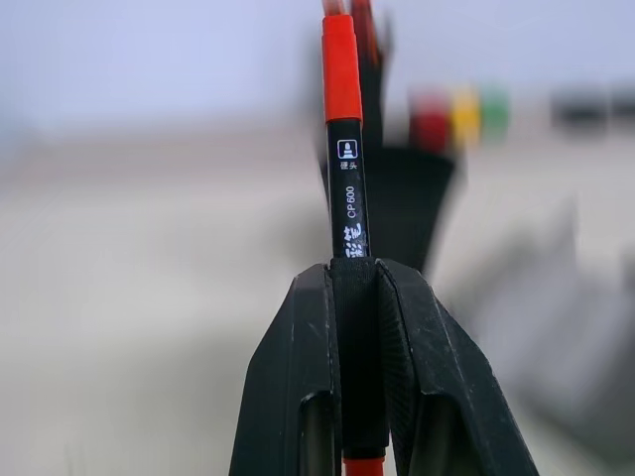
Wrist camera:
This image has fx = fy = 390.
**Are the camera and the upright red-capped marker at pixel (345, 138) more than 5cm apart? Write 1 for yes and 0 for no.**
1

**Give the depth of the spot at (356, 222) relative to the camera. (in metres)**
It's about 0.101m away.

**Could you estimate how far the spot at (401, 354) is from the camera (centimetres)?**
That's 6.6cm.

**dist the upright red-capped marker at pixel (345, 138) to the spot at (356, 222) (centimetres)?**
roughly 2.5cm

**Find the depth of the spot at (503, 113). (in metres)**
Maybe 0.519m.

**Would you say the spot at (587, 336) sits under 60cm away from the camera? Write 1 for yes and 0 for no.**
1

